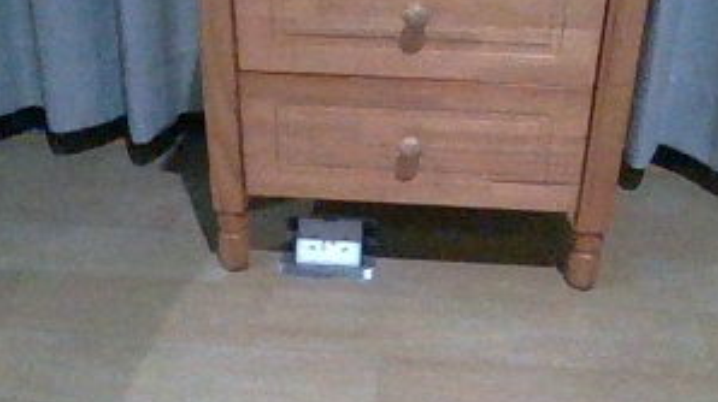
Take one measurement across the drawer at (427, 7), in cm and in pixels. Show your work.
Physical size ~ 36.0 cm
Opposite edges: (234, 0), (602, 15)
Size in pixels = sqrt((602 - 234)**2 + (15 - 0)**2) = 368 px
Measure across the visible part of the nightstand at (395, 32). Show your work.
Physical size ~ 43.3 cm
Opposite edges: (202, 22), (640, 46)
Size in pixels = sqrt((640 - 202)**2 + (46 - 22)**2) = 439 px
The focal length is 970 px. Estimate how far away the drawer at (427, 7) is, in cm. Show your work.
Distance from the camera = focal length * physical size / size in pixels = 970 * 36.0 / 368 = 94.9 cm
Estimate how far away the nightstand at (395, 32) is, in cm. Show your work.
Distance from the camera = focal length * physical size / size in pixels = 970 * 43.3 / 439 = 95.7 cm
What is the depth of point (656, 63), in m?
1.210
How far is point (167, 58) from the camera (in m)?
1.287
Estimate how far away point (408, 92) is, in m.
0.980
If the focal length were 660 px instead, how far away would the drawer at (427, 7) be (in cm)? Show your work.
Distance from the camera = focal length * physical size / size in pixels = 660 * 36.0 / 368 = 64.6 cm
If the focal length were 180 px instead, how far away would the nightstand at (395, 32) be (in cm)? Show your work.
Distance from the camera = focal length * physical size / size in pixels = 180 * 43.3 / 439 = 17.8 cm
